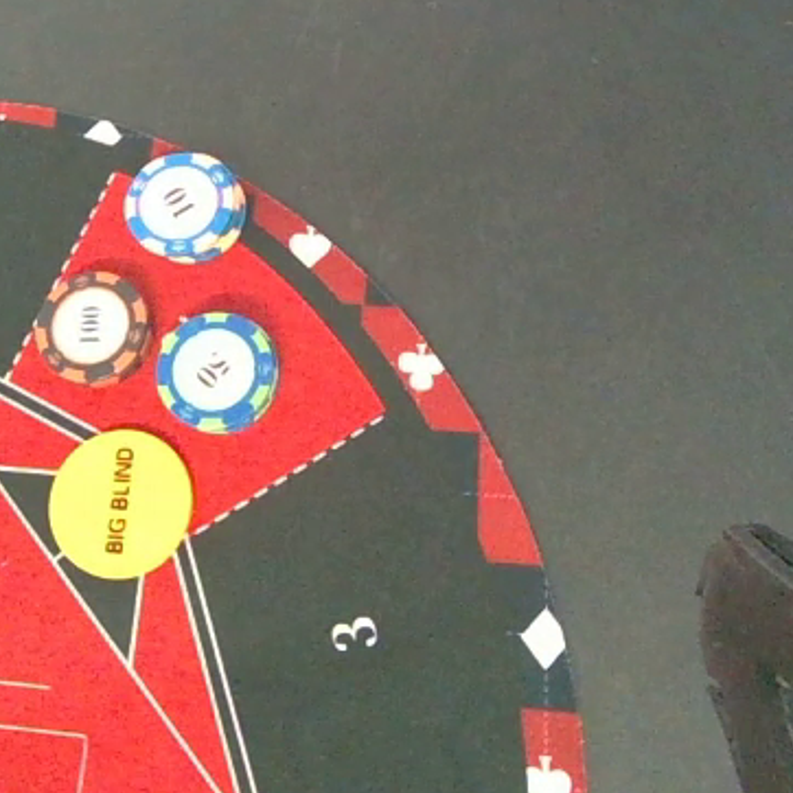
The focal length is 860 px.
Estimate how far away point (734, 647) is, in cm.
8.7
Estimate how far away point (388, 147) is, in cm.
32.7
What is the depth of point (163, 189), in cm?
31.0
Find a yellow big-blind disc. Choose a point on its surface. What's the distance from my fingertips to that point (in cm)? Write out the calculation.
Where the fingertips would meet: at (335, 574), depth ≈ 9.6 cm
Yellow big-blind disc: at (123, 491), depth ≈ 28.7 cm
Ahead = object depth - fingertip depth = 28.7 - 9.6 = 19.1 cm
Right of the fingertips ≈ -6.5 cm
Down from the fingertips ≈ 3.9 cm
Total distance = sqrt(ahead^2 + right^2 + down^2) = sqrt(19.1^2 + (-6.5)^2 + 3.9^2) = 20.5 cm
